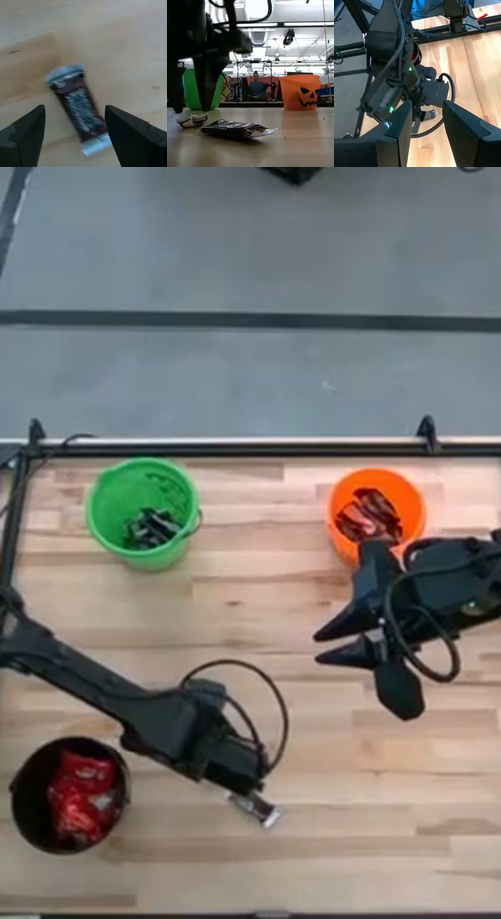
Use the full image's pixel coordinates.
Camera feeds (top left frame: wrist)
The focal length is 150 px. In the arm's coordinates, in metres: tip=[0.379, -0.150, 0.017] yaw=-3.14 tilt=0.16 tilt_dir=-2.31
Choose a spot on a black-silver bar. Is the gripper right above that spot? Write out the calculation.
Black-silver bar: pixel (78, 107)
Where the gripper would land: (75, 108)
Gap right in the image ≈ 0.002 m
Gap up in the image ≈ 0.001 m
Image right, in the arm's axes = (cos(yaw), sin(yaw)) = (cos(-3.14), sin(-3.14)) = (-1.000, -0.002)
Image up, in the arm's axes = (-sin(yaw), cos(yaw)) = (0.002, -1.000)
Move = gap right × image right + gap up × image up = 0.002 × (-1.000, -0.002) + 0.001 × (0.002, -1.000) = (-0.002, -0.001) m
Target = tip + move = (0.379, -0.150) + (-0.002, -0.001) = (0.377, -0.151) m
Length of the move = √((-0.002)² + (-0.001)²) = 0.002 m
Lined up (within 0.02 m)? 0.002 < 0.02, so yes
